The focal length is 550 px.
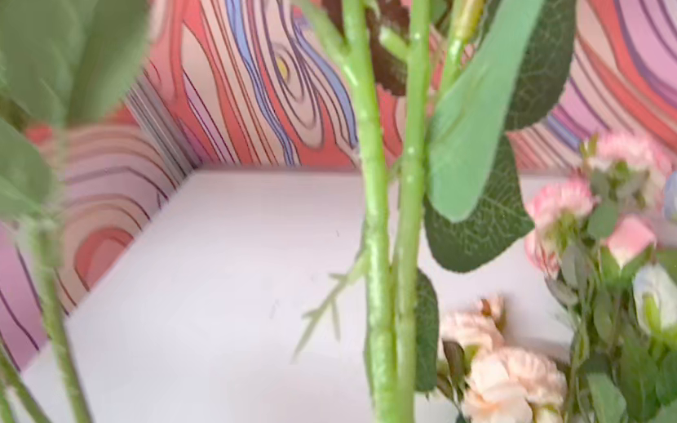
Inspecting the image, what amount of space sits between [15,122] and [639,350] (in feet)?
1.285

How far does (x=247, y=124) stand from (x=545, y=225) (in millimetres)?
489

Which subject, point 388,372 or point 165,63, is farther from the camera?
point 165,63

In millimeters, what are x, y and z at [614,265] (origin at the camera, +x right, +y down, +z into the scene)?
(227, 42, 428)

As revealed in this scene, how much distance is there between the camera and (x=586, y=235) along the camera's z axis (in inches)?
18.40

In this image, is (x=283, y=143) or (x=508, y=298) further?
(x=283, y=143)

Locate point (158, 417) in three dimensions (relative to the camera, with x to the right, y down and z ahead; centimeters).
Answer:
(-17.5, 19.0, 56.2)

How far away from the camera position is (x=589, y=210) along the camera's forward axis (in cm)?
46.9

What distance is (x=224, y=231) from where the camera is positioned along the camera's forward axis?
29.79 inches

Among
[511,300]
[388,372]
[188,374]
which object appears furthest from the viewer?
[188,374]

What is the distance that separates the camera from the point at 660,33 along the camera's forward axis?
470mm

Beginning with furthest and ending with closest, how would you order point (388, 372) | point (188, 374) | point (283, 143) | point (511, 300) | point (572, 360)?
1. point (283, 143)
2. point (188, 374)
3. point (511, 300)
4. point (572, 360)
5. point (388, 372)

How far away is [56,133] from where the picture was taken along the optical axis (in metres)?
0.194

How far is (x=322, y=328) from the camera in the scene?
560 millimetres

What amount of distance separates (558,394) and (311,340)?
0.837ft

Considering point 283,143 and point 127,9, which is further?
point 283,143

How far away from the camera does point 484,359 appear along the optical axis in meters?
0.407

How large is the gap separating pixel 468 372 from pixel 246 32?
0.494 metres

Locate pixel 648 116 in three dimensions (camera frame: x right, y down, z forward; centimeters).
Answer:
(31.3, -8.9, 52.3)

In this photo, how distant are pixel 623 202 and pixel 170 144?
700 millimetres

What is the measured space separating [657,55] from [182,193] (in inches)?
26.53

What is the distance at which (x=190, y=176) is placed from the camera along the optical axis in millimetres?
906

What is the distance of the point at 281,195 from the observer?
769mm
